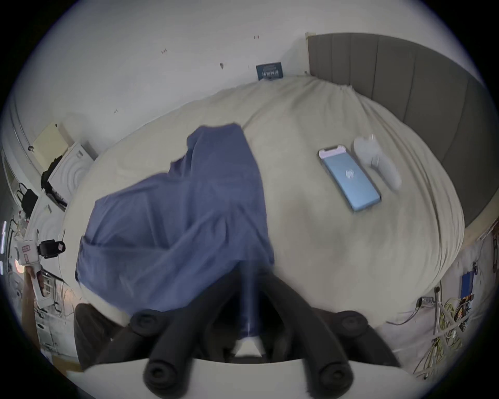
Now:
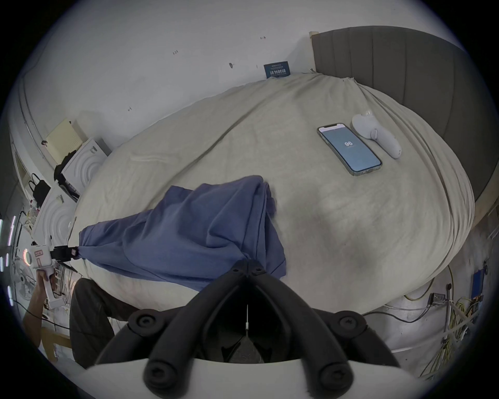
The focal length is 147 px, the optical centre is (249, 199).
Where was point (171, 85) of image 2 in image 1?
[158, 86]
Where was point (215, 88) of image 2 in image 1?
[204, 90]
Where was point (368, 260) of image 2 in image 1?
[360, 299]
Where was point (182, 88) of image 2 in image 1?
[170, 89]
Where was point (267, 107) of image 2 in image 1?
[263, 121]
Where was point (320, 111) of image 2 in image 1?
[319, 129]
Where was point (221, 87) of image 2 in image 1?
[210, 89]
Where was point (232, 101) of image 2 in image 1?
[224, 108]
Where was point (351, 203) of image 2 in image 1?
[349, 245]
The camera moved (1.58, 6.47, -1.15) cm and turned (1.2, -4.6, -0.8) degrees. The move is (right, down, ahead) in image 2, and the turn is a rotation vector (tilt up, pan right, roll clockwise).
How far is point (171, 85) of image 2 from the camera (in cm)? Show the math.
Match in image 1: (158, 86)
Lens distortion: too large to triangulate
Depth ~ 82.4 cm
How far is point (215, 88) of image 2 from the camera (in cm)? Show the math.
Match in image 1: (204, 90)
Lens distortion: too large to triangulate
Depth ~ 90.1 cm
